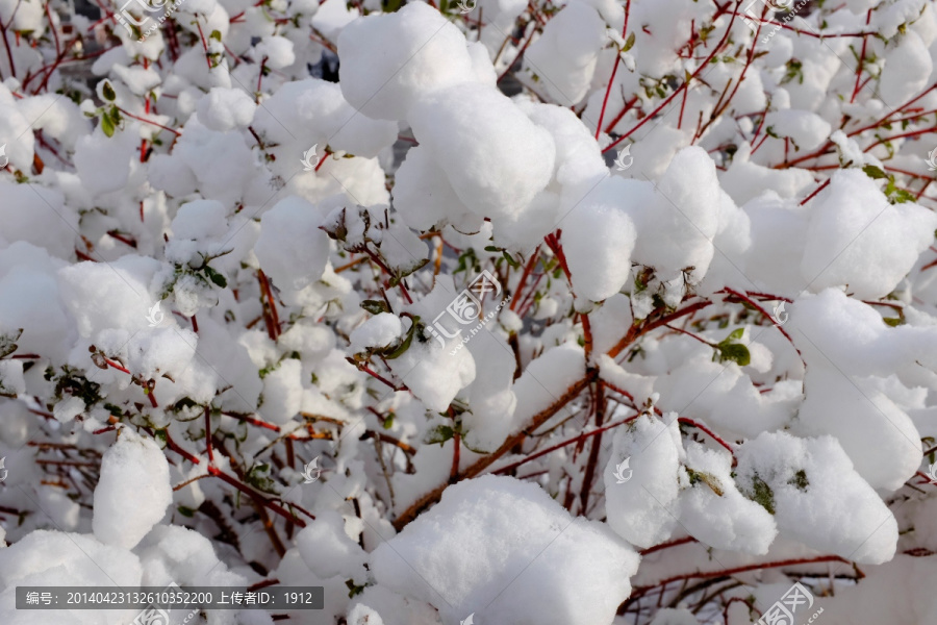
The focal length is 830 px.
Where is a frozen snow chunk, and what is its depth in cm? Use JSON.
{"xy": [817, 495], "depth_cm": 63.3}
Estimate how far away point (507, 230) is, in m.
0.664
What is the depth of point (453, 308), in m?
0.741
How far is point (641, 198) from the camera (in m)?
0.653
